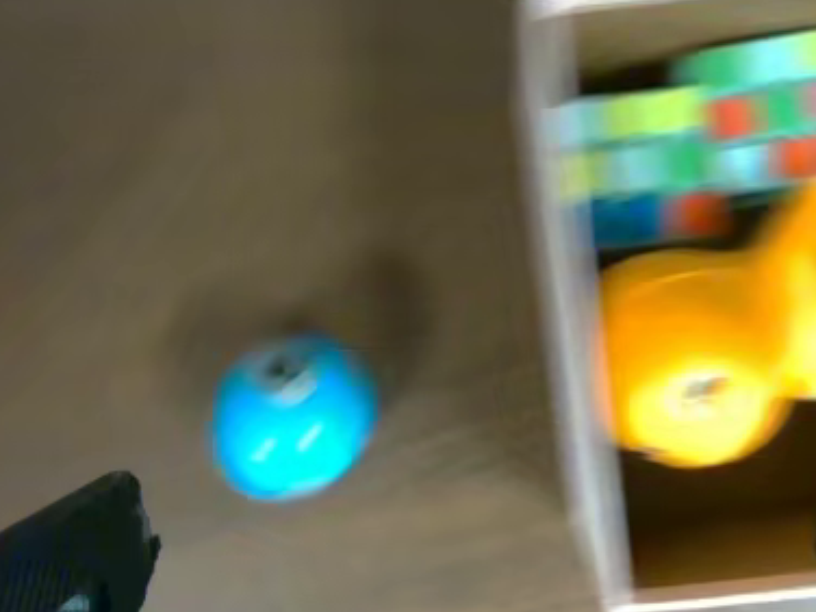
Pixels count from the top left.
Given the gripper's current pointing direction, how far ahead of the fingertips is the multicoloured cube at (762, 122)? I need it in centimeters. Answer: about 19.1cm
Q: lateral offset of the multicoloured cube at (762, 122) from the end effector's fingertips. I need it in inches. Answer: 4.0in to the right
